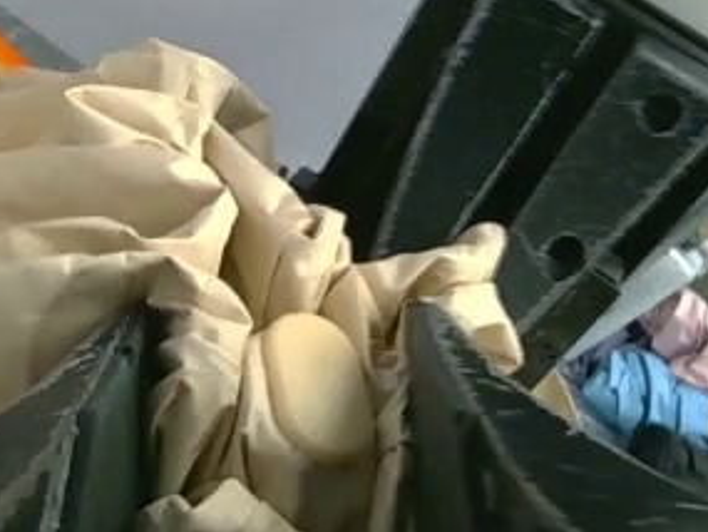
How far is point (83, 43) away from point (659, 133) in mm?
690

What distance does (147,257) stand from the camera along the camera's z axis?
0.132 metres

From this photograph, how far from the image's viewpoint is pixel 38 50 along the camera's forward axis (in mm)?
753

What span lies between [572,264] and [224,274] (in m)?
0.078

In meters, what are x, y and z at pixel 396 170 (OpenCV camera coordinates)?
(0.009, -0.021, 0.213)

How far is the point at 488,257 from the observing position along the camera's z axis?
16.5 cm

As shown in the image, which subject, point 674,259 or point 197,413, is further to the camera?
point 674,259

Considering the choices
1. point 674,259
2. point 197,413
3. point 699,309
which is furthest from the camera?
point 699,309

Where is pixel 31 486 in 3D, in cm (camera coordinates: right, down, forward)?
(-2.7, 1.8, 8.1)

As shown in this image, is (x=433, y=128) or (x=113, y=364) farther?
(x=433, y=128)

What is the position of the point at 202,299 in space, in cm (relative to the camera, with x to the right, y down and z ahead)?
(-2.1, 0.4, 13.2)

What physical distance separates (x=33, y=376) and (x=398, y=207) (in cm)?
8.4

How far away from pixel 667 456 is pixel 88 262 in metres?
0.850

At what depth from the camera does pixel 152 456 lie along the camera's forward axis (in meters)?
0.120

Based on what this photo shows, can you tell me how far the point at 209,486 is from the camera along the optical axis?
0.420 feet

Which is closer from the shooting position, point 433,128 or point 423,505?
point 423,505

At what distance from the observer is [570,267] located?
19.6cm

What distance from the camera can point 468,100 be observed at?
0.189 metres

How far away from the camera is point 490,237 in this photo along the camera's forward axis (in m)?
0.169

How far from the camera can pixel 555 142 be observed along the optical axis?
19.2 centimetres

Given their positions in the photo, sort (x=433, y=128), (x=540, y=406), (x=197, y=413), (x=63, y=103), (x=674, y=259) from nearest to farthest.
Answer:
(x=540, y=406), (x=197, y=413), (x=63, y=103), (x=433, y=128), (x=674, y=259)

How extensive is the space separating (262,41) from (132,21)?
108 mm

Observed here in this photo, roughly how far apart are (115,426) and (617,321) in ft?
2.910
